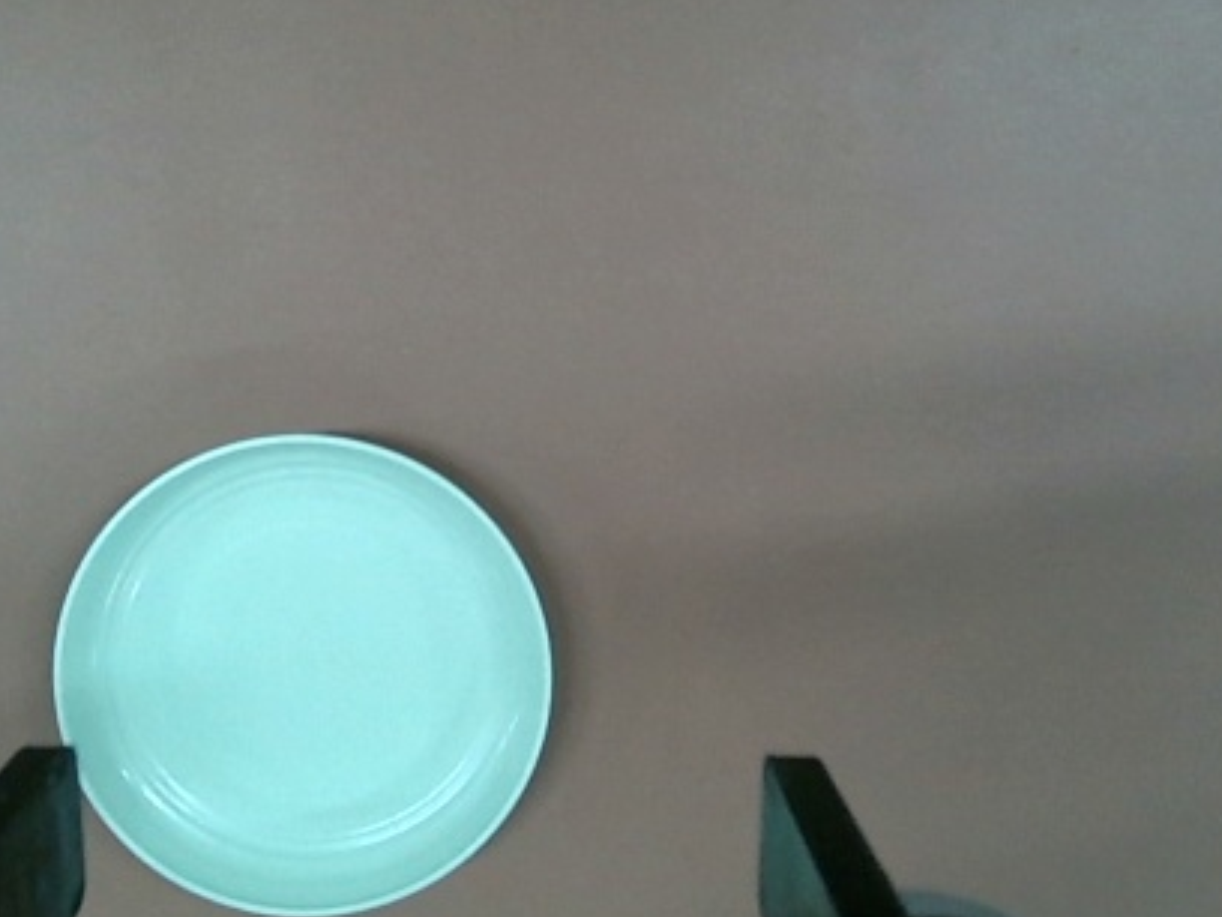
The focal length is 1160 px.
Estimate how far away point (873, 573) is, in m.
0.490
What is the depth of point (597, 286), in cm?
47.8
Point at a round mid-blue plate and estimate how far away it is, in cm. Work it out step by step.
Location: (304, 660)
Edges: (55, 675), (549, 675)
Size in the image = 549 - 55 = 494 px
Physical size ≈ 19.8 cm
Depth = focal length × physical size / size in the image = 1160 × 19.8 / 494 = 46.5 cm
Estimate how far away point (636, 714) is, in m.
0.493
